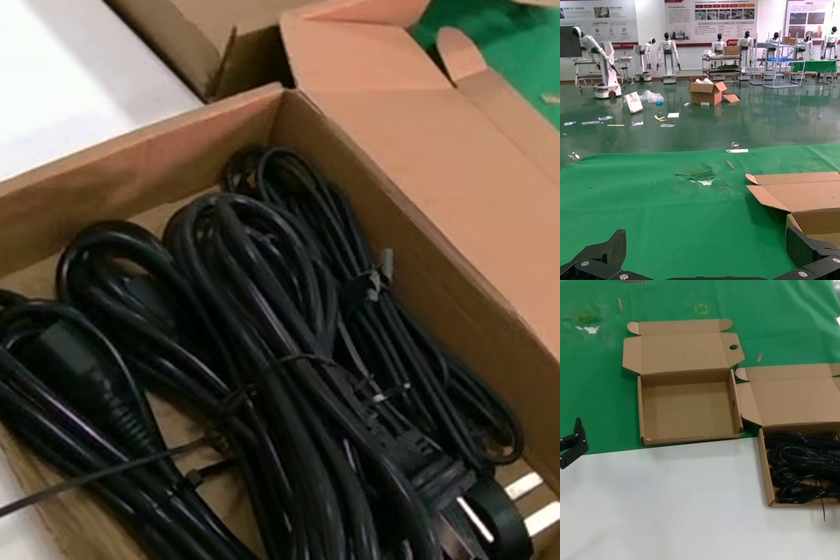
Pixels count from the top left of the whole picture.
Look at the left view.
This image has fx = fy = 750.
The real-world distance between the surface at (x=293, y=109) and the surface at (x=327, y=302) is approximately 4.2 in.
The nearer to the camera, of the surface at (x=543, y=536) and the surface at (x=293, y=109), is the surface at (x=543, y=536).
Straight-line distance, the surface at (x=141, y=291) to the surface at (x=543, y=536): 7.8 in.
